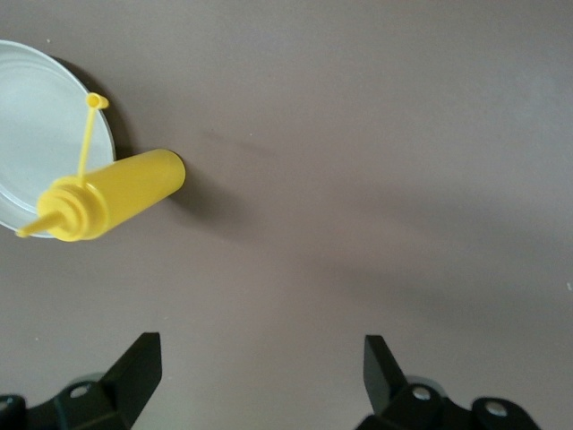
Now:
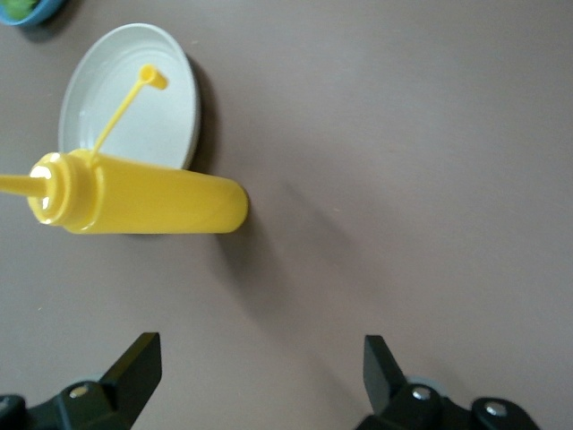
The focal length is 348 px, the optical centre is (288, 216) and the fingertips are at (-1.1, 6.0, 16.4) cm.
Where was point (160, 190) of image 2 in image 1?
[130, 180]
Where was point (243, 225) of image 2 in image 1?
[186, 178]
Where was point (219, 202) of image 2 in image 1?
[166, 171]
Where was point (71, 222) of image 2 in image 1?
[93, 232]
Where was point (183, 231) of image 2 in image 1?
[151, 204]
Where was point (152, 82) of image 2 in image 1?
[101, 106]
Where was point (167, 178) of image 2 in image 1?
[128, 169]
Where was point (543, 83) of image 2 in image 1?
out of view
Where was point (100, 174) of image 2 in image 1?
[92, 188]
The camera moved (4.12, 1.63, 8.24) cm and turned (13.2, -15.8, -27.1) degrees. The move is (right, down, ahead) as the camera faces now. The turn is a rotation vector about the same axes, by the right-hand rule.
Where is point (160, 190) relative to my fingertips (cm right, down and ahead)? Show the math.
Match in image 1: (130, 180)
Lens distortion: small
Corrected for the turn = (130, 180) rotated by (-13.2, 15.8, 27.1) degrees = (246, 217)
Parallax in x = 246 − 160 = 86 px
Pixels from centre = 246 − 288 = -42 px
Depth = (focal length × move right − pixels from centre × move ahead) / parallax = (348 × 4.12 − (-42) × 8.24) / 86 = (1433.76 − (-346.08)) / 86 = 1779.84 / 86 = 20.7 cm
Right of the camera = (x − centre x) × depth / focal length = (160 − 288) × 20.7 / 348 = -7.6 cm
Down from the camera = (y − centre y) × depth / focal length = (190 − 216) × 20.7 / 348 = -1.5 cm
From the fingertips = (right, down, depth) − fingertips = (-7.6, -1.5, 20.7) − (-1.1, 6.0, 16.4) = (-6.5, -7.5, 4.3) cm
Is that point where the fingertips would close? no
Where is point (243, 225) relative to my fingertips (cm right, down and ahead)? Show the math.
Match in image 1: (186, 178)
Lens distortion: small
Corrected for the turn = (186, 178) rotated by (-13.2, 15.8, 27.1) degrees = (291, 237)
Parallax in x = 291 − 243 = 48 px
Pixels from centre = 291 − 288 = 3 px
Depth = (focal length × move right − pixels from centre × move ahead) / parallax = (348 × 4.12 − 3 × 8.24) / 48 = (1433.76 − 24.72) / 48 = 1409.04 / 48 = 29.4 cm
Right of the camera = (x − centre x) × depth / focal length = (243 − 288) × 29.4 / 348 = -3.8 cm
Down from the camera = (y − centre y) × depth / focal length = (225 − 216) × 29.4 / 348 = 0.8 cm
From the fingertips = (right, down, depth) − fingertips = (-3.8, 0.8, 29.4) − (-1.1, 6.0, 16.4) = (-2.7, -5.2, 13.0) cm
Is that point where the fingertips would close? no
